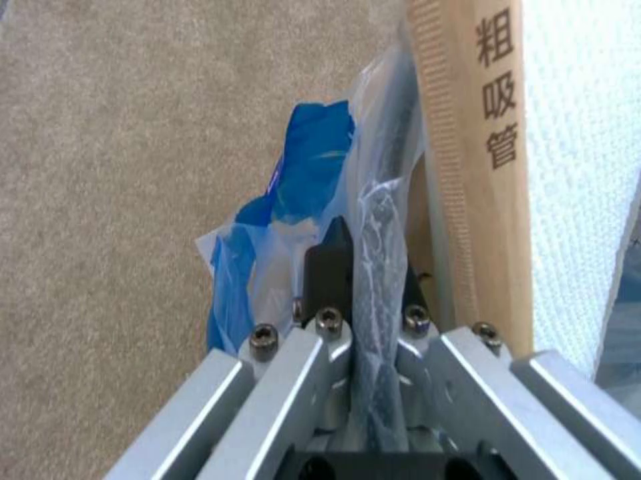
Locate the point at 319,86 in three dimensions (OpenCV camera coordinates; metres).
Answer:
(0.000, -0.193, 0.534)

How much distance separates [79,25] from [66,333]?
1.118 ft

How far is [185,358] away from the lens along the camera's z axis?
347 mm

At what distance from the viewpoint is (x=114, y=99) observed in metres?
0.430

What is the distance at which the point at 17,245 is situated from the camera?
0.345 metres

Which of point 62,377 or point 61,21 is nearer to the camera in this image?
point 62,377

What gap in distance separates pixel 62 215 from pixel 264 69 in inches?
12.33

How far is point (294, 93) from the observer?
51.4 cm

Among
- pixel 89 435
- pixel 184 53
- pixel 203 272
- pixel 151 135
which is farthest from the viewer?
pixel 184 53

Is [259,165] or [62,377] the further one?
[259,165]

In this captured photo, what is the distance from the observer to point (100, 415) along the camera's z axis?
312 mm

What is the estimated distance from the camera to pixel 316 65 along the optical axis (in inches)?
21.62

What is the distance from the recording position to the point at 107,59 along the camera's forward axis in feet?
1.472

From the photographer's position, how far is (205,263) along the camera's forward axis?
1.259ft

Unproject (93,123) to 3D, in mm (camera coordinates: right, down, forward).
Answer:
(-289, -115, 412)

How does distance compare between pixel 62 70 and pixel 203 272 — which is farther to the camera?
pixel 62 70

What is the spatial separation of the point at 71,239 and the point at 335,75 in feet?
1.369

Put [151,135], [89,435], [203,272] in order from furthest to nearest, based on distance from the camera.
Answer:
[151,135]
[203,272]
[89,435]

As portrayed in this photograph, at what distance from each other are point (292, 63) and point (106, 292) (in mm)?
372

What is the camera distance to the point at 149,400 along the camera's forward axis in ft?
1.071

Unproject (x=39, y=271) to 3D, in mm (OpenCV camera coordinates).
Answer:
(-297, 23, 340)

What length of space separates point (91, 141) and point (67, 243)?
0.106 metres

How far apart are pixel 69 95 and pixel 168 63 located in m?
0.129
